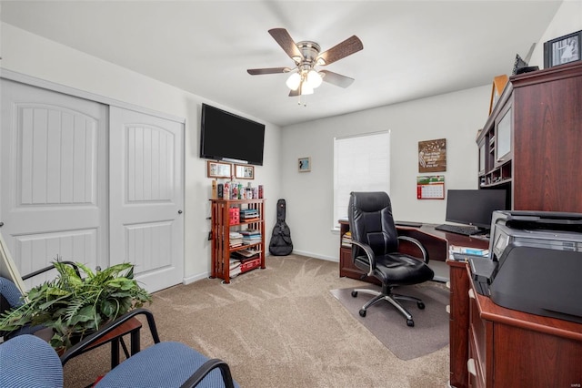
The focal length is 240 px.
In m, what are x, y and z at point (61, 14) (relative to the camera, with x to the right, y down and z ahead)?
(-1.68, -1.31, 1.72)

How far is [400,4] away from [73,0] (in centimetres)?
222

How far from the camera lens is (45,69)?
2.00 m

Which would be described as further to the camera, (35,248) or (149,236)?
(149,236)

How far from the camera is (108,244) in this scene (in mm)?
2404

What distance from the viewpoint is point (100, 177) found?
7.71ft

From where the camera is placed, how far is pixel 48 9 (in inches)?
65.8

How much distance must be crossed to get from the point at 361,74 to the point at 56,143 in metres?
2.98

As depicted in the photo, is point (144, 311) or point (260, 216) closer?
point (144, 311)

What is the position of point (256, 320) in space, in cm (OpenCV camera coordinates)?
(-31, 116, 217)

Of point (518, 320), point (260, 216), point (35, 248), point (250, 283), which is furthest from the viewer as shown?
point (260, 216)

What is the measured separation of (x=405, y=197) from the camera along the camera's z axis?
3330 mm

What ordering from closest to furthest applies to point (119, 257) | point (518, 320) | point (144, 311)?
point (518, 320) < point (144, 311) < point (119, 257)

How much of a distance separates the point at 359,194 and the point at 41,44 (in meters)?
3.16

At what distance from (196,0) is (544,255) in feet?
7.39

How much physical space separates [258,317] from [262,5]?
252 centimetres

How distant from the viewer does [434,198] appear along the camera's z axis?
3.11 meters

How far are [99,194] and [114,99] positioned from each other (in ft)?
3.18

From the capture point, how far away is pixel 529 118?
47.5 inches

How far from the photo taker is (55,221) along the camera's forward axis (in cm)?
208

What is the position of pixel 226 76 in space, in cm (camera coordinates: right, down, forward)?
(-71, -130, 260)

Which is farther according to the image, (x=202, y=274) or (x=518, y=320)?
(x=202, y=274)

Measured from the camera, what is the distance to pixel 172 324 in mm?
2078
